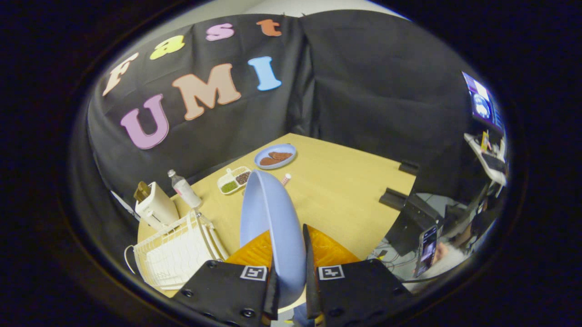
At what distance from the camera does the surface at (402,240) appear in centimeters? Reply in plain English.
Answer:
The distance from the camera to the surface at (402,240) is 55.2 cm.
Camera-to-surface at (402,195) range in centimeters? Reply in plain English.
Answer:
The range from the camera to the surface at (402,195) is 31.6 cm.
Say the depth of the surface at (359,179). Report lengths in centimeters. Reply in plain English.
Answer:
The surface at (359,179) lies at roughly 45.8 cm from the camera.
please estimate depth for the surface at (350,80)
Report lengths in centimeters. Reply in plain English.
Answer:
Along the camera's viewing axis, the surface at (350,80) is 79.0 cm out.
